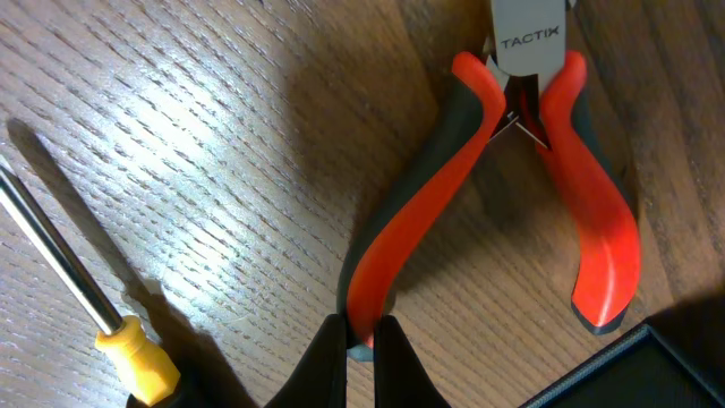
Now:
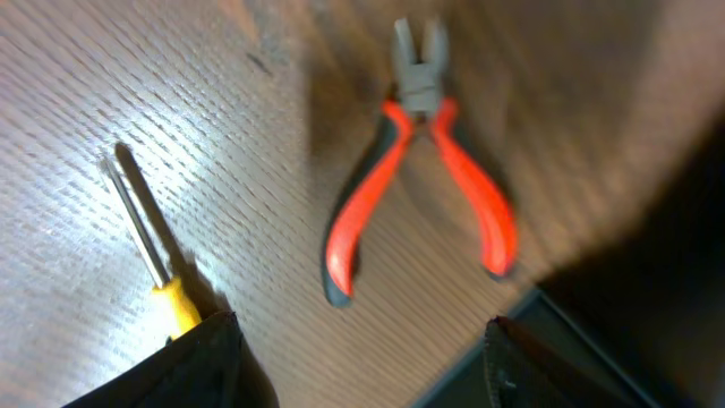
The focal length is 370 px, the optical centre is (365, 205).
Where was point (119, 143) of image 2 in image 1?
[13, 120]
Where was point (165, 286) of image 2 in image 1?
[116, 332]
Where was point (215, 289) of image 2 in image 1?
[195, 325]
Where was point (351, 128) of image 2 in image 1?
[399, 96]
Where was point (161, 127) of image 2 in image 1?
[78, 94]
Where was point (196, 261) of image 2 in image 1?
[163, 290]
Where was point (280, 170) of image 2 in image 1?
[280, 164]
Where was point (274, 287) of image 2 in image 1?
[278, 324]
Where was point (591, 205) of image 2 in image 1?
out of view
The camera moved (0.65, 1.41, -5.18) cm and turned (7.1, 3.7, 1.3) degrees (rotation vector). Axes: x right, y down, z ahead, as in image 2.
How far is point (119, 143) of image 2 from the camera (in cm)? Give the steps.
In image 1: (13, 120)
Lens distortion: small
With the camera's turn undone = (13, 120) rotated by (-7.1, -3.7, -1.3) degrees = (-29, 172)
Parallax in x = -29 - 119 = -148 px
Pixels from centre = -29 - 365 = -394 px
Depth = (focal length × move right - pixels from centre × move ahead) / parallax = (370 × 0.65 - (-394) × (-5.18)) / (-148) = (240.5 - 2040.92) / (-148) = -1800.42 / (-148) = 12.2 cm
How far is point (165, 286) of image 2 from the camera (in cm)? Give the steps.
In image 1: (116, 332)
Lens distortion: small
With the camera's turn undone = (116, 332) rotated by (-7.1, -3.7, -1.3) degrees = (68, 400)
Parallax in y = 400 - 286 = 114 px
Pixels from centre = 400 - 205 = 195 px
Depth = (focal length × move down - pixels from centre × move ahead) / parallax = (370 × 1.41 - 195 × (-5.18)) / 114 = (521.7 - (-1010.1)) / 114 = 1531.8 / 114 = 13.4 cm
